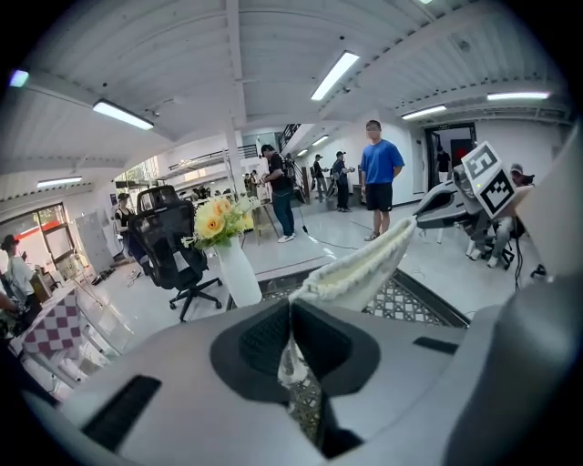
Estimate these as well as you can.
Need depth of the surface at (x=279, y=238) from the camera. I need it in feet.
8.7 ft

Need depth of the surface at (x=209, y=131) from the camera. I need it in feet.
8.8 ft

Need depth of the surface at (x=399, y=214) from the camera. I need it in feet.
9.3 ft

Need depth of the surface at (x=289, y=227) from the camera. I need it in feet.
8.2 ft

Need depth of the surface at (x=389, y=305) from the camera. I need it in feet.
1.0 ft

